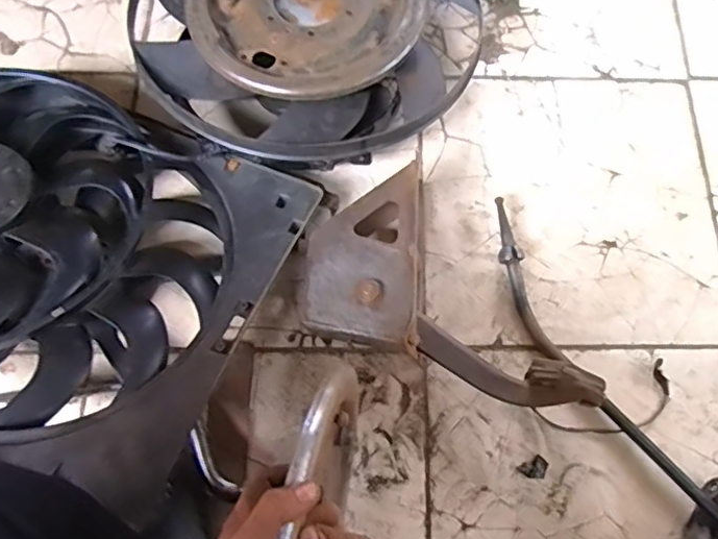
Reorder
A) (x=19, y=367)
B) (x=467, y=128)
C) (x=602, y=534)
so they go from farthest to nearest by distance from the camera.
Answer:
(x=467, y=128) → (x=19, y=367) → (x=602, y=534)

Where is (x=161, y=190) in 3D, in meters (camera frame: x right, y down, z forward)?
(-0.256, -0.104, 0.810)

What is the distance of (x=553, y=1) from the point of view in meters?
0.871

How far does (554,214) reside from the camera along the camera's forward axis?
784 mm

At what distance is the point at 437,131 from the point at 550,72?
196mm

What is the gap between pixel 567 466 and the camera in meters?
0.685

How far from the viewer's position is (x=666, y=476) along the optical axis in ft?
2.212

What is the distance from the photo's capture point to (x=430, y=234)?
78.1 cm

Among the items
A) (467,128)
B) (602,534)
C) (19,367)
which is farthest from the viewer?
(467,128)

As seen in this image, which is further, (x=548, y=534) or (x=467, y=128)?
(x=467, y=128)

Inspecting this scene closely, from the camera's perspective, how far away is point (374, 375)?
0.732 m

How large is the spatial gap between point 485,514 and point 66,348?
49.3 centimetres

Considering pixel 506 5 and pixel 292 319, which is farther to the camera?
pixel 506 5

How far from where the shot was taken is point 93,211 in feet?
2.479

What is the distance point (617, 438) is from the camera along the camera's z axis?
2.273 ft

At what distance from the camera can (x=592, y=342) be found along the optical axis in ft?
2.396

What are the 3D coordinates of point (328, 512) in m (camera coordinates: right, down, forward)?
(-0.024, 0.204, 0.511)

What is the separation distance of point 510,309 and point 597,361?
12.6 centimetres

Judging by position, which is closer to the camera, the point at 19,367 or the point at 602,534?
the point at 602,534

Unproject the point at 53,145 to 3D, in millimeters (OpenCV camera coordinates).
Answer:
(-365, -150, 758)

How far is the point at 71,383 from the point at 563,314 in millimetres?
571

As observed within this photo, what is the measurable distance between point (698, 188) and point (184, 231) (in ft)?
2.275

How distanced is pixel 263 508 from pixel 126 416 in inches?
11.34
